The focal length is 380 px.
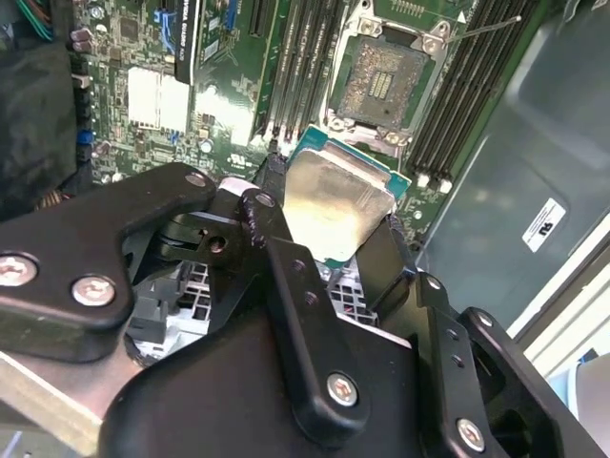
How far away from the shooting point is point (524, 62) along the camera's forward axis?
26.6 centimetres

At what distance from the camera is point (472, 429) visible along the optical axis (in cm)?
6.8

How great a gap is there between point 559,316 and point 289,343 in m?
0.195

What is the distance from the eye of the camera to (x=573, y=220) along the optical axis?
19.6 centimetres

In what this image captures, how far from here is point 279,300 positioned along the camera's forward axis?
0.076 m

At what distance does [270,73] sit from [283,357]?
24.4cm

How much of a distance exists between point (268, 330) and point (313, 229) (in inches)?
3.10

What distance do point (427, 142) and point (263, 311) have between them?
0.264 meters

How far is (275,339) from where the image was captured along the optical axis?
0.073m

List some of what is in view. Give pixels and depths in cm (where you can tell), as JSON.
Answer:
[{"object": "thin wire lever", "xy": [486, 30]}, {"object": "cpu", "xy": [339, 195], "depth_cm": 14.5}]

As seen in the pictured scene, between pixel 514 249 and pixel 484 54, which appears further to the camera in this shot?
pixel 484 54

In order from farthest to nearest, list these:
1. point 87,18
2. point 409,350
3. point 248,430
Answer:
point 87,18, point 409,350, point 248,430

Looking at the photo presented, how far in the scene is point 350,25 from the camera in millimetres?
256

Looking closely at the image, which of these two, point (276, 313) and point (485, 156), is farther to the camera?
point (485, 156)

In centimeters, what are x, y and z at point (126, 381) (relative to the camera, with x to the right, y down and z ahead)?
(-2.9, 2.5, 6.1)

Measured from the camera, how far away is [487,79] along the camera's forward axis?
274 mm

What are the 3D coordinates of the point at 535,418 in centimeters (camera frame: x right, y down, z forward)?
(5.4, 4.5, 8.7)

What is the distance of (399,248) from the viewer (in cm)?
13.4
